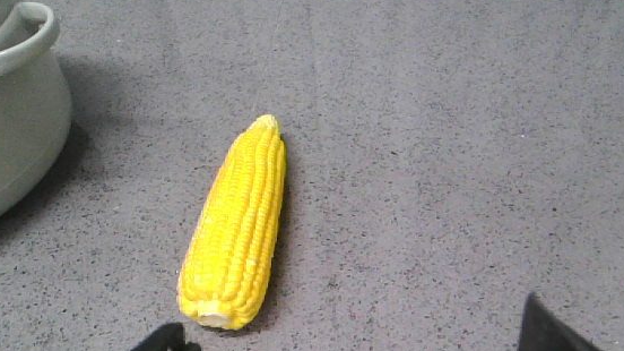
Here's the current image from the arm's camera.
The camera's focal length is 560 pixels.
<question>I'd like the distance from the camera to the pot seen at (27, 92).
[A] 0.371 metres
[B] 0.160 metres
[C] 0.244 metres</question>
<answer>A</answer>
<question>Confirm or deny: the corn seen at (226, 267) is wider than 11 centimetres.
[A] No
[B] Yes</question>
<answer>A</answer>
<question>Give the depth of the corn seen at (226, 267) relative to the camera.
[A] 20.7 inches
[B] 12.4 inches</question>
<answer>B</answer>
